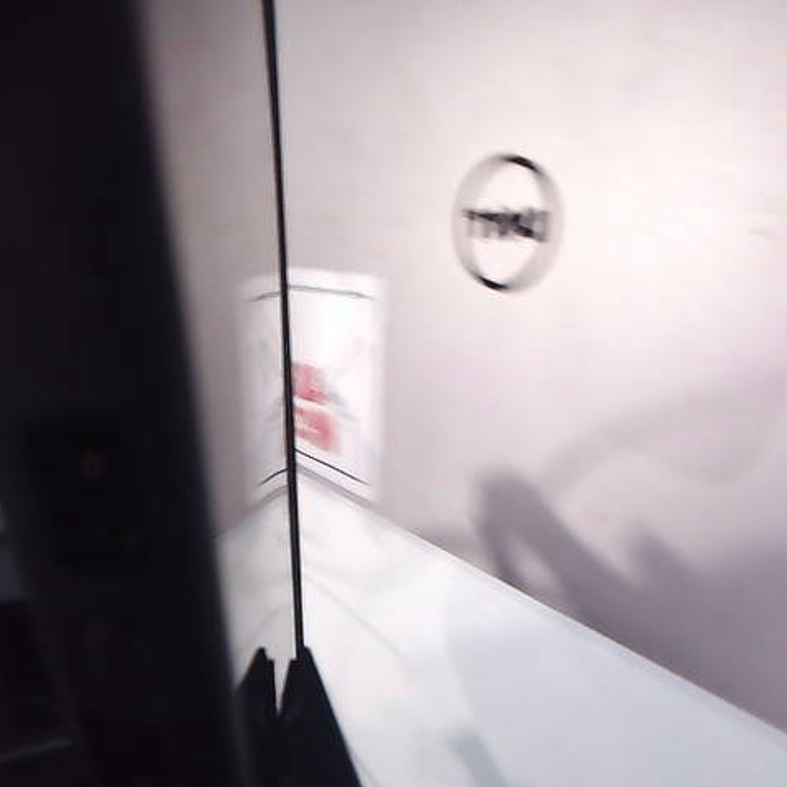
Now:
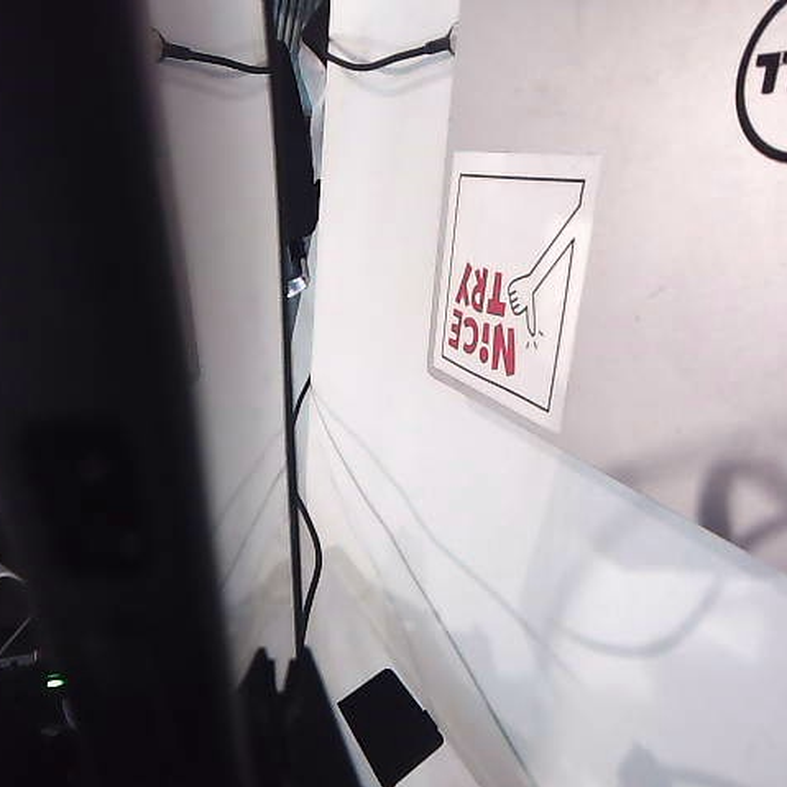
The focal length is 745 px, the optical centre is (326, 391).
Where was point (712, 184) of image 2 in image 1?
[451, 307]
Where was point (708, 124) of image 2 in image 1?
[445, 262]
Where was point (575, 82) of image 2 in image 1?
[357, 223]
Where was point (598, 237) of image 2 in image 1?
[384, 343]
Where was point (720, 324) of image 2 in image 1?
[467, 411]
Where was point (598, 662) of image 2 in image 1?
[424, 696]
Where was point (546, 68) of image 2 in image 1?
[336, 209]
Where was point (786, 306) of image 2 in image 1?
[504, 397]
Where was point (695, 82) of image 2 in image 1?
[434, 231]
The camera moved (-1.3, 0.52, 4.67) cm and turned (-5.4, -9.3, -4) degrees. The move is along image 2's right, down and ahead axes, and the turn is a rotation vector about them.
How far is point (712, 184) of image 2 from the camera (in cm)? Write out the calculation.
Match in image 1: (451, 307)
Lens distortion: small
Corrected for the turn = (451, 307) rotated by (5.4, 9.3, 4) degrees = (591, 244)
Shift in x = 591 − 712 = -121 px
Pixels from centre = 591 − 326 = 265 px
Depth = (focal length × move right − pixels from centre × move ahead) ÷ shift = (745 × (-1.3) − 265 × 4.67) ÷ (-121) = (-968.5 − 1237.55) ÷ (-121) = -2206.05 ÷ (-121) = 18.2 cm
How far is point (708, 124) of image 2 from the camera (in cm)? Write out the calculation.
Match in image 1: (445, 262)
Lens distortion: small
Corrected for the turn = (445, 262) rotated by (5.4, 9.3, 4) degrees = (589, 195)
Shift in x = 589 − 708 = -119 px
Pixels from centre = 589 − 326 = 263 px
Depth = (focal length × move right − pixels from centre × move ahead) ÷ shift = (745 × (-1.3) − 263 × 4.67) ÷ (-119) = (-968.5 − 1228.21) ÷ (-119) = -2196.71 ÷ (-119) = 18.5 cm
